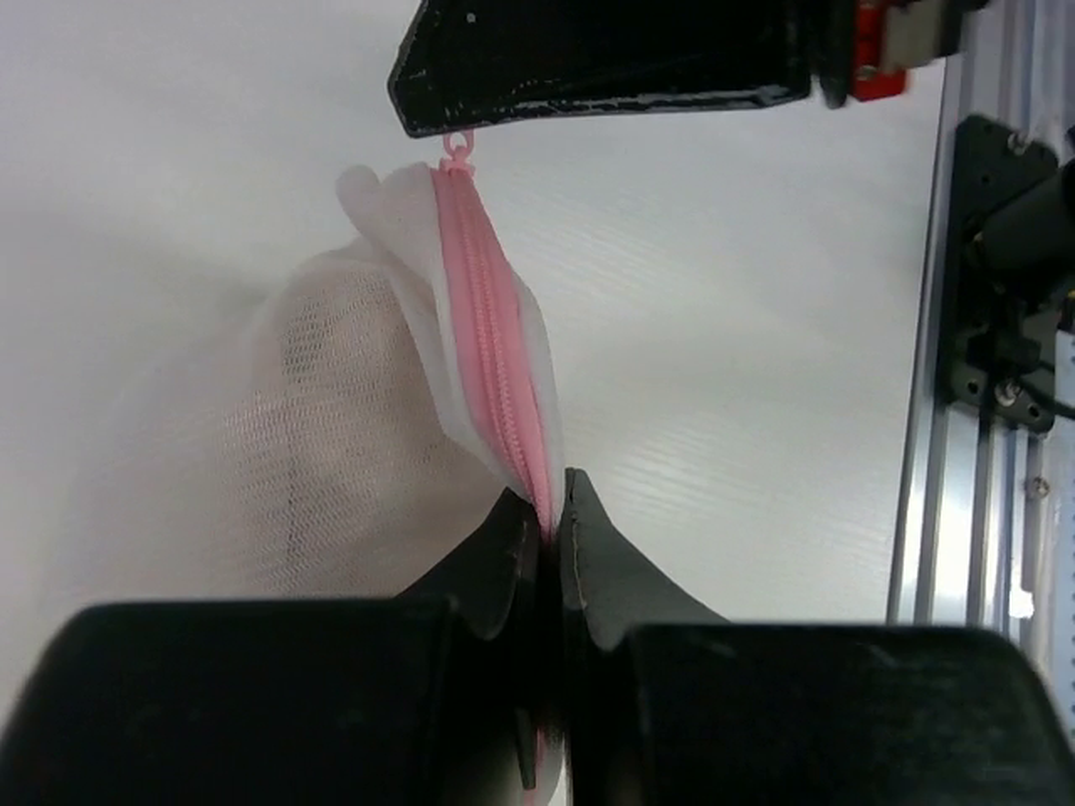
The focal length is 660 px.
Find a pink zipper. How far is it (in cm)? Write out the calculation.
Position in the image: (487, 319)
Opposite edges: (456, 345), (522, 333)
Size in pixels = sqrt((522 - 456)^2 + (345 - 333)^2) = 67 px
True size ≈ 1.2 cm
Depth = focal length * true size / size in pixels = 660 * 1.2 / 67 = 11.8 cm
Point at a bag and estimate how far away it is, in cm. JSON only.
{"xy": [311, 452], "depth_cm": 15.7}
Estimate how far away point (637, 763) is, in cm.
3.4
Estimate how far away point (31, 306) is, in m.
0.250
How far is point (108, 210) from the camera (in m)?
0.267
